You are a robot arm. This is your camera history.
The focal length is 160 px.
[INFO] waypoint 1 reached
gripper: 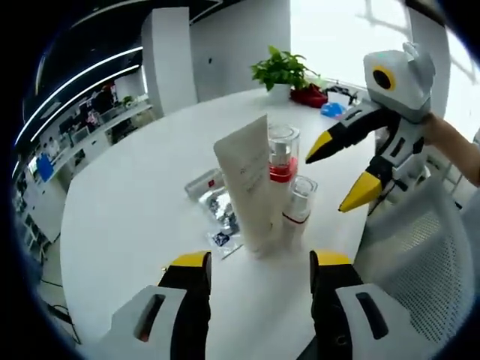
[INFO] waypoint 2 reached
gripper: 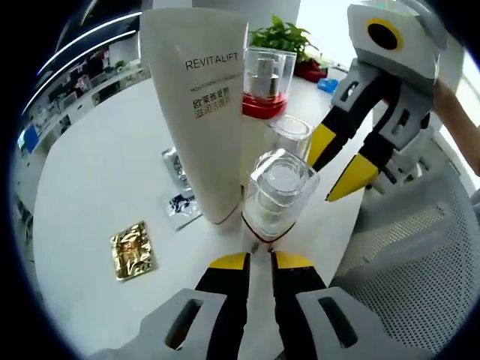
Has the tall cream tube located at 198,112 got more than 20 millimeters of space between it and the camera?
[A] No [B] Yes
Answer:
[B] Yes
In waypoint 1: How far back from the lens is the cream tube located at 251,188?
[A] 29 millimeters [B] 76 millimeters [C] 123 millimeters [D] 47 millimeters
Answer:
[C] 123 millimeters
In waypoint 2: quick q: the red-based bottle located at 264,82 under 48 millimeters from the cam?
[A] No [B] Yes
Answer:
[A] No
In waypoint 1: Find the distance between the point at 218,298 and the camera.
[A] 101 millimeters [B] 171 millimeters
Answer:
[B] 171 millimeters
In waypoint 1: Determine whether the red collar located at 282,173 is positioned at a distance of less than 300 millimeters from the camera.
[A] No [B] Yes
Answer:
[B] Yes
